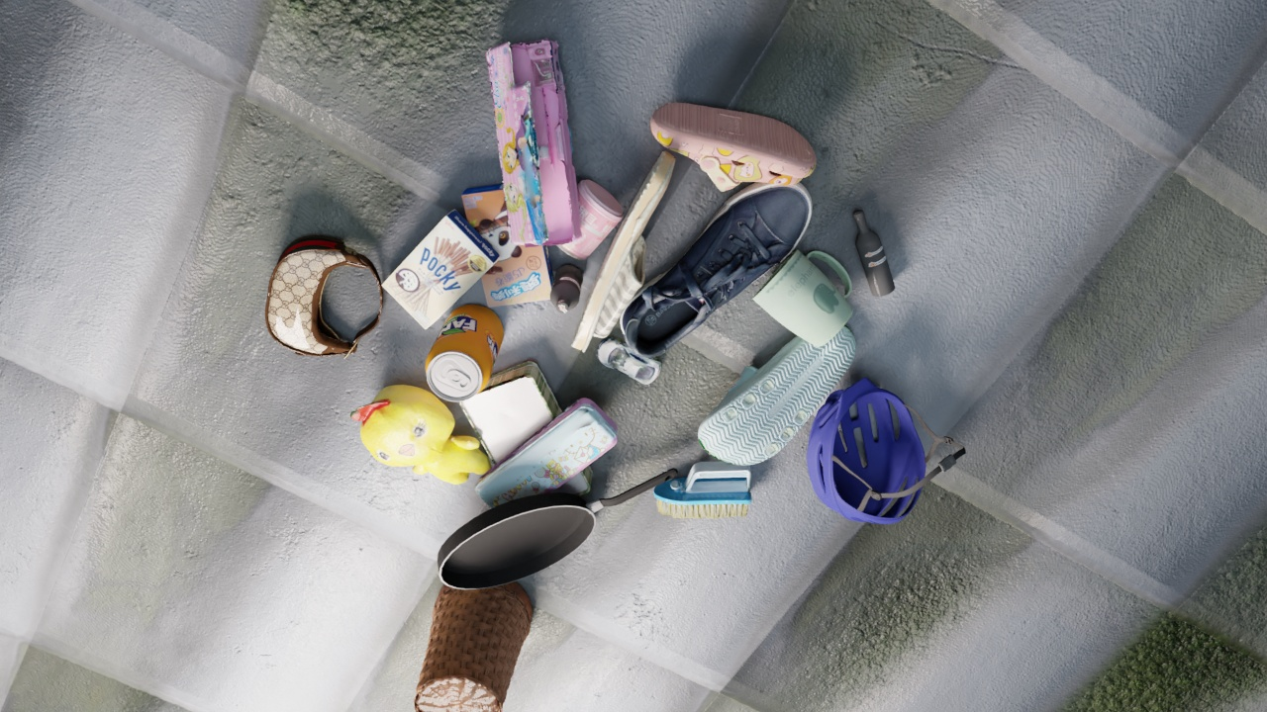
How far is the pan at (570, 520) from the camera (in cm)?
125.9
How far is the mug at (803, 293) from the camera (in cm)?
112.7
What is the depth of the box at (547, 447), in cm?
121.5
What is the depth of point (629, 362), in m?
1.194
